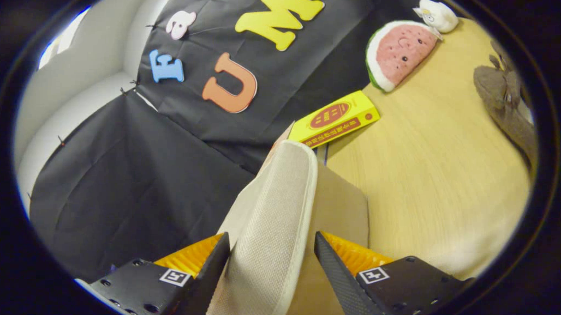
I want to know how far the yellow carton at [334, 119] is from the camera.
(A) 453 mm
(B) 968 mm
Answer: A
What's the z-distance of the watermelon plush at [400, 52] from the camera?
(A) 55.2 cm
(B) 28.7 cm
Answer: B
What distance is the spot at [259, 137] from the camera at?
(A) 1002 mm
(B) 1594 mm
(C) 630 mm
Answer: A
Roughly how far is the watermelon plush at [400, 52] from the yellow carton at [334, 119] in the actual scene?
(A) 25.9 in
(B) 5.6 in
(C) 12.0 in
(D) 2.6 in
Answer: C
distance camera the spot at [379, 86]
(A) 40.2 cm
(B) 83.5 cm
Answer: A
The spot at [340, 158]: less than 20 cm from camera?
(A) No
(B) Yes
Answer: A
